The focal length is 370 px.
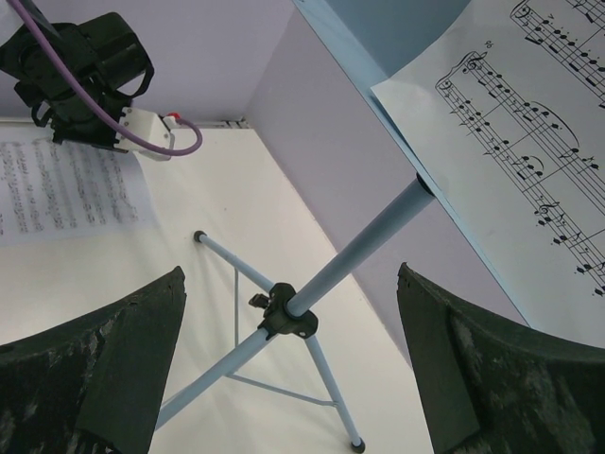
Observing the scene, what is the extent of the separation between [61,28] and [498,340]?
0.483m

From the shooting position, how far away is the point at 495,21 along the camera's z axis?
0.538 ft

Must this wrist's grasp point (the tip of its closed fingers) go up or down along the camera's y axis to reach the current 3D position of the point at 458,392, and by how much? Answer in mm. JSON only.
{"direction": "down", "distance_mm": 21}

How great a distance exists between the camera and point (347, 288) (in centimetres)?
76.3

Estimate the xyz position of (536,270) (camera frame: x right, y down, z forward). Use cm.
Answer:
(8.8, 1.6, 14.0)

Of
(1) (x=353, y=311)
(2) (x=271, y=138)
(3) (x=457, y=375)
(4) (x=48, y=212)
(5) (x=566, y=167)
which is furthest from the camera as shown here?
(2) (x=271, y=138)

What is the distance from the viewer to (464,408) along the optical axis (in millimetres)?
87

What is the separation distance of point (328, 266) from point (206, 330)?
1.037 feet

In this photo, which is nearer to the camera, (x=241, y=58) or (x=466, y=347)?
(x=466, y=347)

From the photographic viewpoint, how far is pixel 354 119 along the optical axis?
2.394 feet

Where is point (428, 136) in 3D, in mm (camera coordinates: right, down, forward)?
(58, -44, 175)

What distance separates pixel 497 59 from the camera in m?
0.163

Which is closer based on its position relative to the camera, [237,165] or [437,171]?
[437,171]

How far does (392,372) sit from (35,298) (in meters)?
0.583

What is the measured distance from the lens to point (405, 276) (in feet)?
0.455

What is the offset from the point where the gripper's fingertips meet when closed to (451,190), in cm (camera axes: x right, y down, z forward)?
(7.1, -3.7, 1.4)

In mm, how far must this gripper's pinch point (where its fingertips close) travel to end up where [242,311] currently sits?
486

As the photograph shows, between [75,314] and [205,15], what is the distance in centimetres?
55.8

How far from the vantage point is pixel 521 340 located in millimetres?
76

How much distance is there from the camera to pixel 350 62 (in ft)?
0.702

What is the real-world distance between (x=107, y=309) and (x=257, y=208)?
0.673m

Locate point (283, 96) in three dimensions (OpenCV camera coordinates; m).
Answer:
(-0.051, -0.306, 0.854)

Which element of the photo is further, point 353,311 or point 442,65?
point 353,311

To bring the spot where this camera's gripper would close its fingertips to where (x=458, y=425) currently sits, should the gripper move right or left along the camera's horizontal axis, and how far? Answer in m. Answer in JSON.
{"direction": "right", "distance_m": 0.044}

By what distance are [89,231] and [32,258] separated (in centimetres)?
8.3

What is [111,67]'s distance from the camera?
1.368ft

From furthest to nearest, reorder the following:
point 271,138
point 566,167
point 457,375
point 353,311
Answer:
point 271,138 > point 353,311 > point 566,167 > point 457,375
